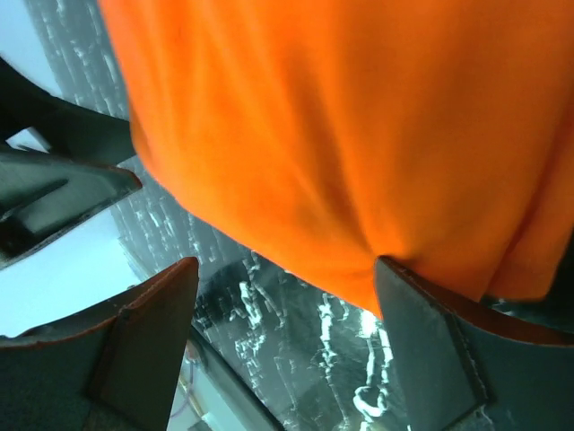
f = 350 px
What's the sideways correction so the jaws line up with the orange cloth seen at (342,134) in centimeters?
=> 2 right
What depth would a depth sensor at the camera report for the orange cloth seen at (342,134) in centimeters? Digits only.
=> 12
